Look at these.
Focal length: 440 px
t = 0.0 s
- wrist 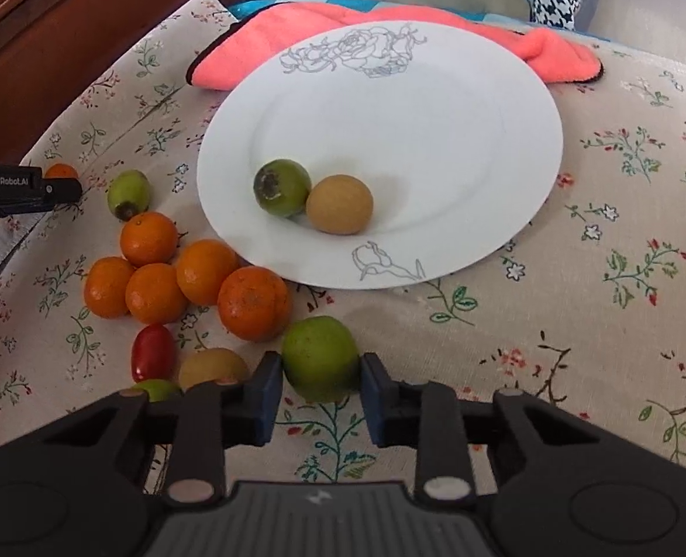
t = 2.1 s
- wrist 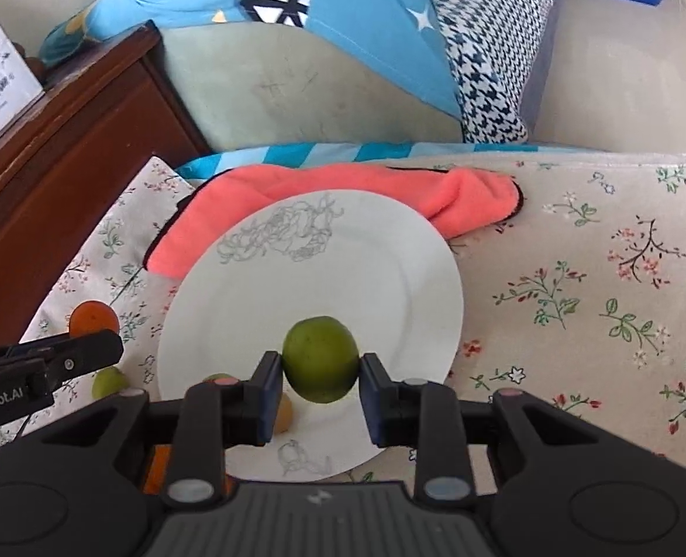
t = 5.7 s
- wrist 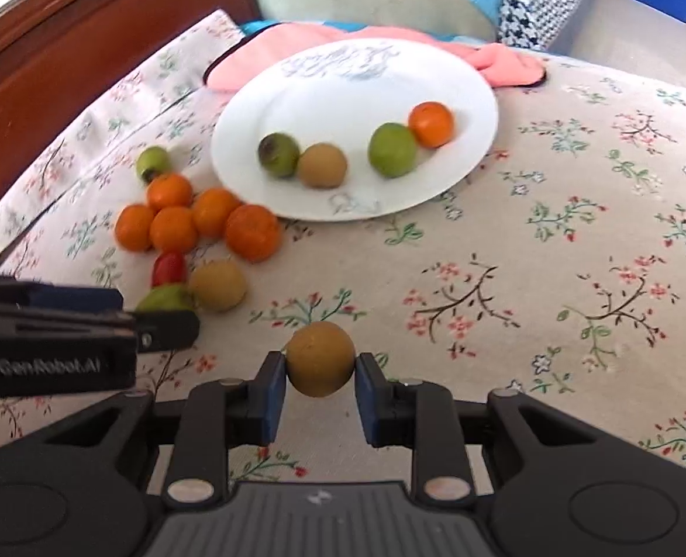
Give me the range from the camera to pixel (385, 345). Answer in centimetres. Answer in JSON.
{"value_cm": 20.4}
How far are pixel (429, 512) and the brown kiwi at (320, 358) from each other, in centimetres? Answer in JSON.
{"value_cm": 8.6}
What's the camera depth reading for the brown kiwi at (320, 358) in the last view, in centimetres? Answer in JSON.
{"value_cm": 13.7}
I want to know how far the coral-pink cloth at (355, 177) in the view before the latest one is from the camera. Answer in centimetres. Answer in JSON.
{"value_cm": 32.4}
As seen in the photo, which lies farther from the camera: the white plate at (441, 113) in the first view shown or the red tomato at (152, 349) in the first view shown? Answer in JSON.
{"value": "white plate"}
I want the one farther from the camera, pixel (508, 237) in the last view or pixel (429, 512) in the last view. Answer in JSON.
{"value": "pixel (508, 237) in the last view"}
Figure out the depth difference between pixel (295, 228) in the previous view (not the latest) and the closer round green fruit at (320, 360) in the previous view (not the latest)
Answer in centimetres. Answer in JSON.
{"value_cm": 17.8}
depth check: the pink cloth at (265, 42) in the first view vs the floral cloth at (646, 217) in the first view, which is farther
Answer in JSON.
{"value": "pink cloth"}
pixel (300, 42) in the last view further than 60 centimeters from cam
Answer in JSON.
{"value": false}
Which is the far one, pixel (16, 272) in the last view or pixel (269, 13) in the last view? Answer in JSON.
{"value": "pixel (269, 13) in the last view"}
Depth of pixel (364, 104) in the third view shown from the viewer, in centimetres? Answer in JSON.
{"value_cm": 30.9}
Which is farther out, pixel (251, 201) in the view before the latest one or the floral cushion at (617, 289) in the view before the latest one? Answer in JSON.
{"value": "pixel (251, 201) in the view before the latest one"}
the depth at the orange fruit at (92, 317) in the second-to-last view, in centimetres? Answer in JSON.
{"value_cm": 20.5}
